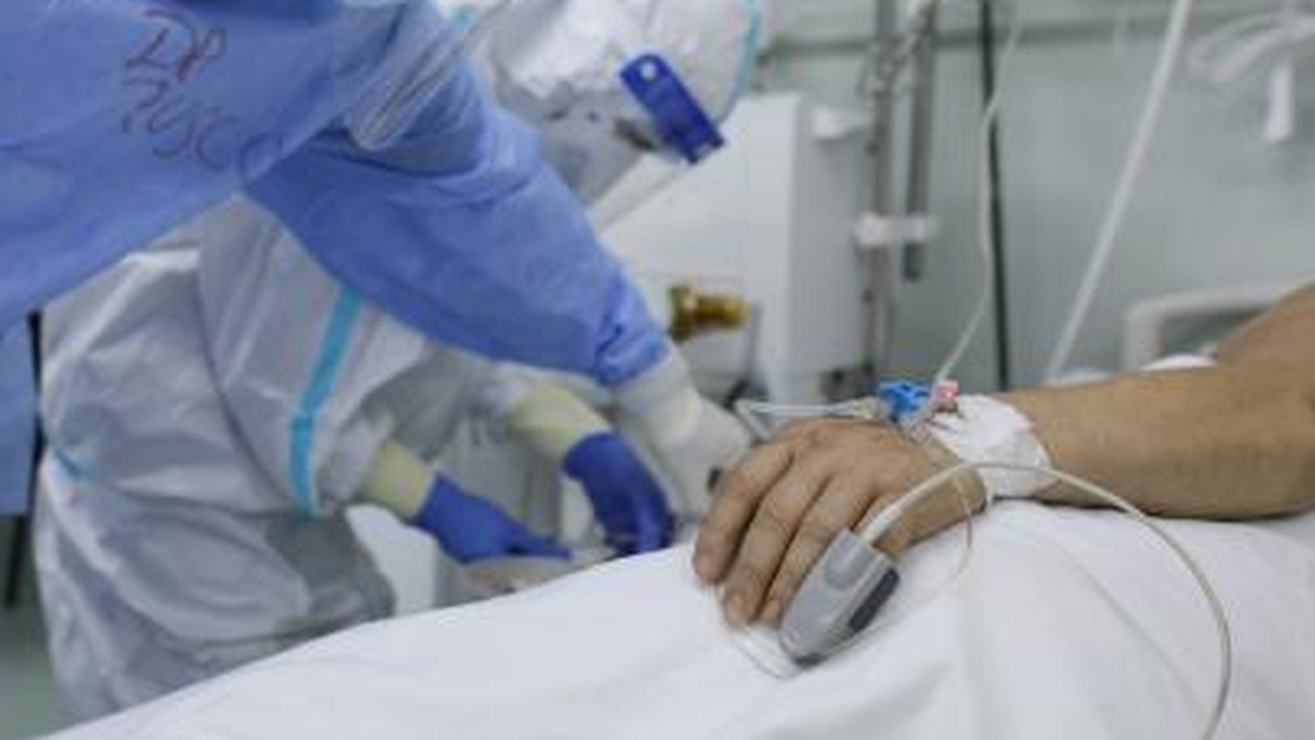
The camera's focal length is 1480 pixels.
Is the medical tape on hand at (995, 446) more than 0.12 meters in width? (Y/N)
N.
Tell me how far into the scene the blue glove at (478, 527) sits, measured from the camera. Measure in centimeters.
It's about 147.5 centimeters away.
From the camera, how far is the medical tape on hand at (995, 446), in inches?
About 36.6 inches.
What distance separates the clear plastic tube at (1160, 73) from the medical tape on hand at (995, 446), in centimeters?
Best guess: 101.4 centimeters.
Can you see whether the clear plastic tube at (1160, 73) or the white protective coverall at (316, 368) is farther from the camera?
The clear plastic tube is the more distant one.
